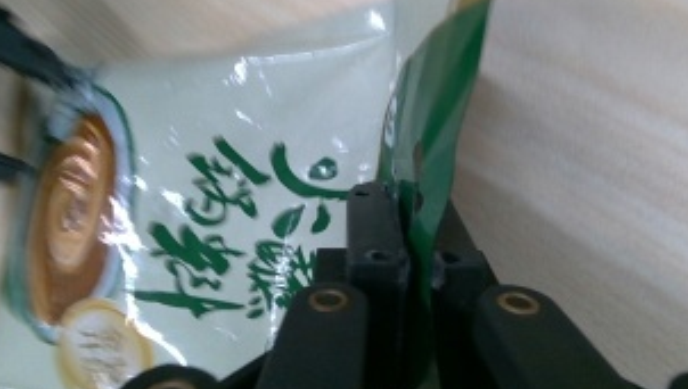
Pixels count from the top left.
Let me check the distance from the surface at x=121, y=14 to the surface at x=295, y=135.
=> 4 inches
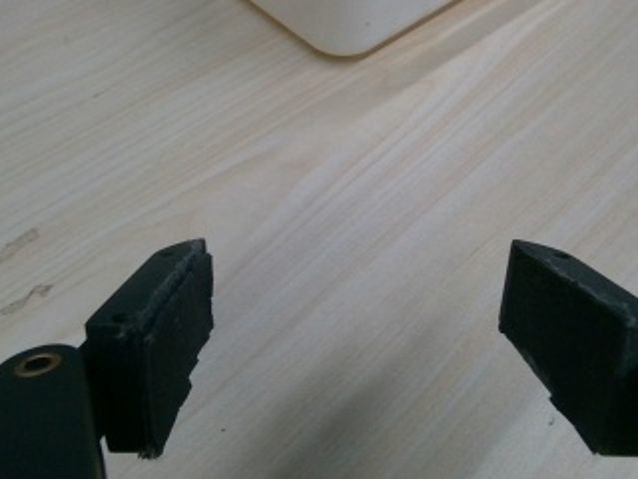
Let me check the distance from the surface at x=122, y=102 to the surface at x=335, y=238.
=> 5 inches
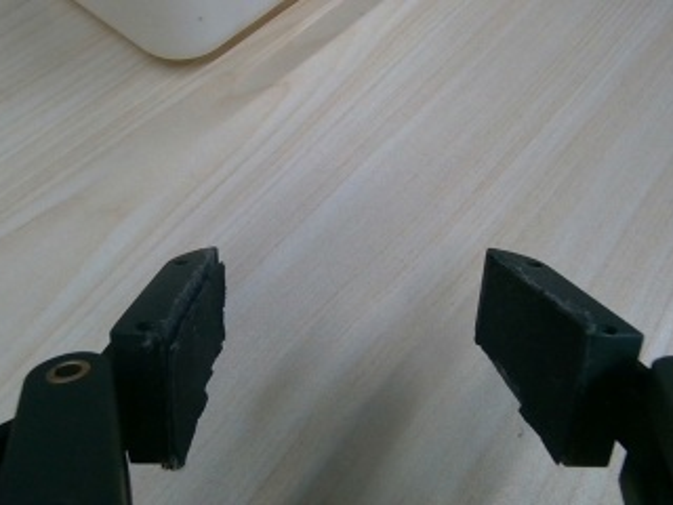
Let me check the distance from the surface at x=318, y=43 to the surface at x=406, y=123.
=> 2 inches
